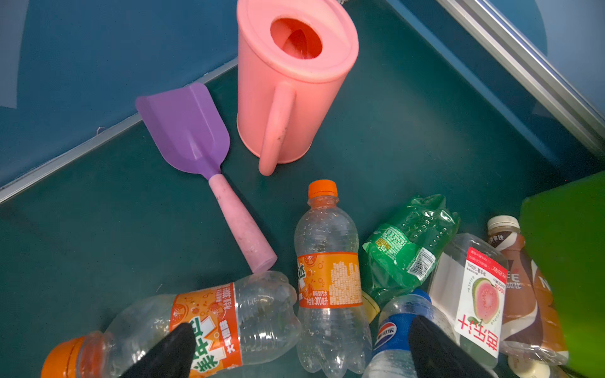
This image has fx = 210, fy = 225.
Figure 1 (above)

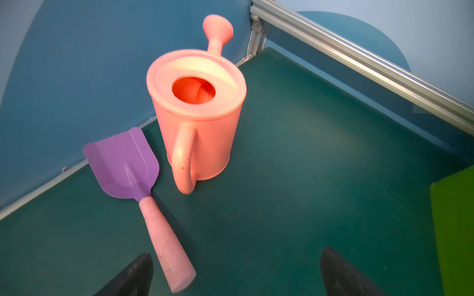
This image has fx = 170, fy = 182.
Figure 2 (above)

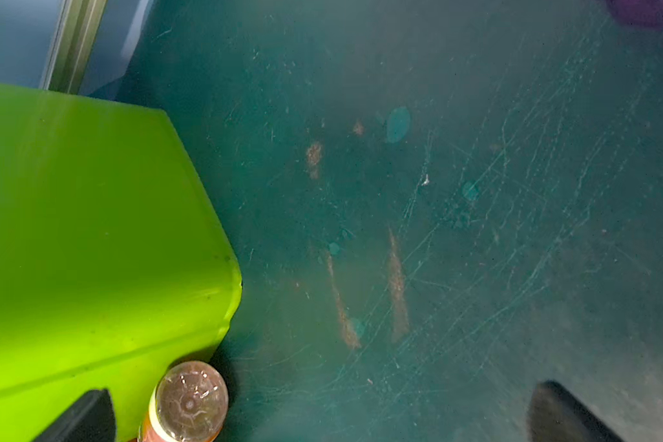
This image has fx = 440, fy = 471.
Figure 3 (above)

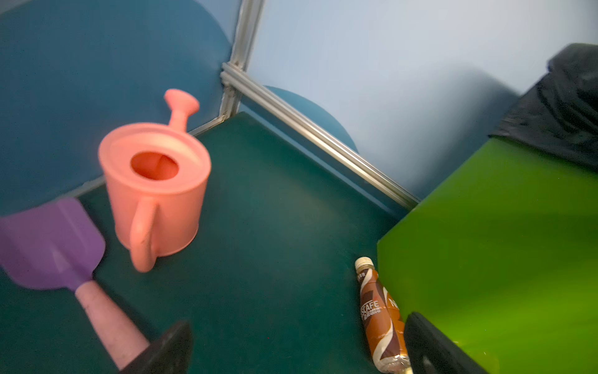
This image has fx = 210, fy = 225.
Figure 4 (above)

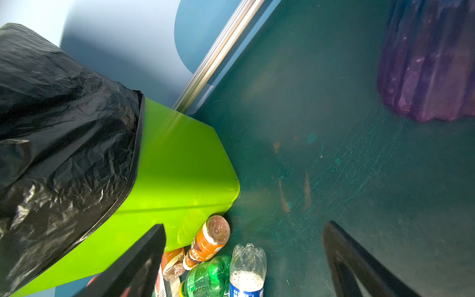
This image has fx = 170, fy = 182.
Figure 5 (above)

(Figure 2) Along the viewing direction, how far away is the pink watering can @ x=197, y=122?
about 14.6 cm
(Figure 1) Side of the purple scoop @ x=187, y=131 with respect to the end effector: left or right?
left
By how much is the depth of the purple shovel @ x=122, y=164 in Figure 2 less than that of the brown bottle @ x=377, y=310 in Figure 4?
8.7 cm
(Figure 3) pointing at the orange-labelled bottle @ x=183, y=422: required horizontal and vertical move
left 8.6 cm / down 21.2 cm
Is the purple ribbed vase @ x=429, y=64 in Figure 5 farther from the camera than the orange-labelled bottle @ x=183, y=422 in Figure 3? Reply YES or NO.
NO
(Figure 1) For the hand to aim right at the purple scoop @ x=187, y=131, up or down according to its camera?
up
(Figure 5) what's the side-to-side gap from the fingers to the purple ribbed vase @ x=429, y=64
right 14.9 cm
